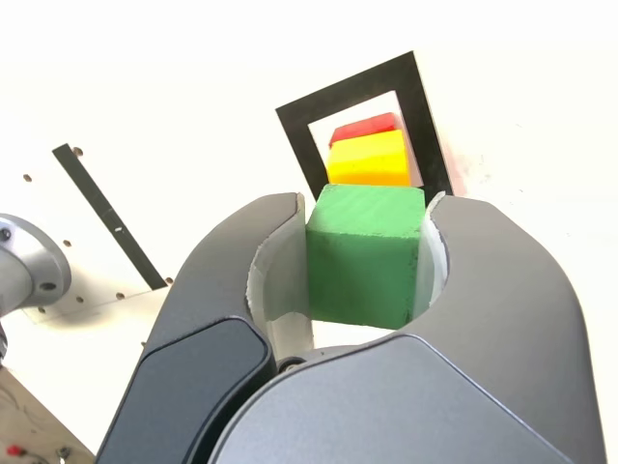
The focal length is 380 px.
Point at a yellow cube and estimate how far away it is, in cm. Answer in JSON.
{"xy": [372, 158], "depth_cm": 18.5}
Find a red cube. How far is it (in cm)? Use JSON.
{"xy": [365, 126], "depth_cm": 24.9}
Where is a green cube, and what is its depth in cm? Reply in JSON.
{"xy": [365, 256], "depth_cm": 11.5}
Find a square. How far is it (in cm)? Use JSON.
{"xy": [295, 126], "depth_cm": 26.5}
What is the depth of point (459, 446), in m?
0.048
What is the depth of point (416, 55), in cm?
23.2
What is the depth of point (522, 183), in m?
0.258
